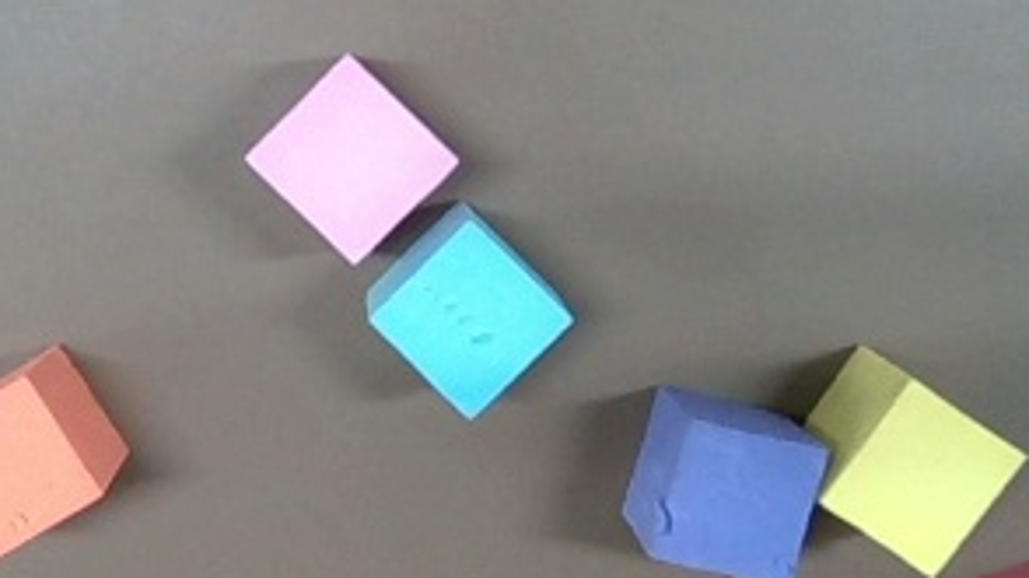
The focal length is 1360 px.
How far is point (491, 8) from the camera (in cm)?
59.1
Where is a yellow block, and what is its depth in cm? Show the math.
Position in the image: (922, 471)
Edge pixels: (816, 406), (977, 517)
Apparent size = sqrt((977 - 816)^2 + (517 - 406)^2) = 196 px
Real size: about 7.8 cm
Distance from the camera = focal length * real size / apparent size = 1360 * 7.8 / 196 = 54.1 cm
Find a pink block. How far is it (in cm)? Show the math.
Position in the image: (355, 162)
Edge pixels: (297, 107), (408, 214)
Apparent size = sqrt((408 - 297)^2 + (214 - 107)^2) = 154 px
Real size: about 6.1 cm
Distance from the camera = focal length * real size / apparent size = 1360 * 6.1 / 154 = 53.9 cm
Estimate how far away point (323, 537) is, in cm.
62.3
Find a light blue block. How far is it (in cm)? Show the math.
Position in the image: (463, 303)
Edge pixels: (409, 253), (525, 370)
Apparent size = sqrt((525 - 409)^2 + (370 - 253)^2) = 165 px
Real size: about 6.7 cm
Distance from the camera = focal length * real size / apparent size = 1360 * 6.7 / 165 = 55.2 cm
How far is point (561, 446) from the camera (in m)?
0.616
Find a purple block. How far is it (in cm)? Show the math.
Position in the image: (726, 481)
Edge pixels: (639, 464), (811, 513)
Apparent size = sqrt((811 - 639)^2 + (513 - 464)^2) = 179 px
Real size: about 7.3 cm
Distance from the camera = focal length * real size / apparent size = 1360 * 7.3 / 179 = 55.5 cm
